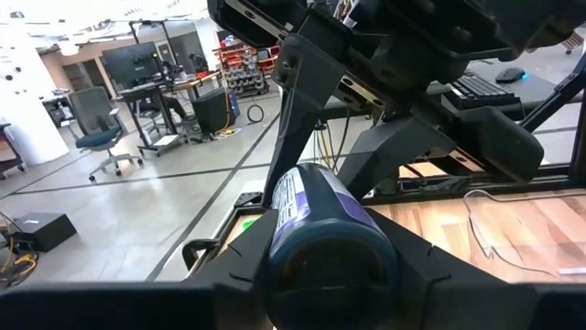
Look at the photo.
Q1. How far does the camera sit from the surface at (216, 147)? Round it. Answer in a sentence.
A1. The z-distance from the camera to the surface at (216, 147) is 4.1 m.

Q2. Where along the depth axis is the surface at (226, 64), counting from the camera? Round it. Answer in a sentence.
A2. The surface at (226, 64) appears at a camera distance of 5.1 m.

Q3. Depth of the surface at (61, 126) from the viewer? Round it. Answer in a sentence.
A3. The surface at (61, 126) sits 5.0 m from the camera.

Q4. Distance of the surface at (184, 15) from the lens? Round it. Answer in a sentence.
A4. The z-distance from the camera to the surface at (184, 15) is 5.0 m.

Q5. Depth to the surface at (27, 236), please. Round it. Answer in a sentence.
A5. The photo places the surface at (27, 236) at a depth of 2.4 m.

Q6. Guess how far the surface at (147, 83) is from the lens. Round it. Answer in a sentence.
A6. As far as I can tell, the surface at (147, 83) is 3.8 m from the camera.

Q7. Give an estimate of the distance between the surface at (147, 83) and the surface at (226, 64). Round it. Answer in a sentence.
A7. The real-world distance between the surface at (147, 83) and the surface at (226, 64) is approximately 1.6 m.

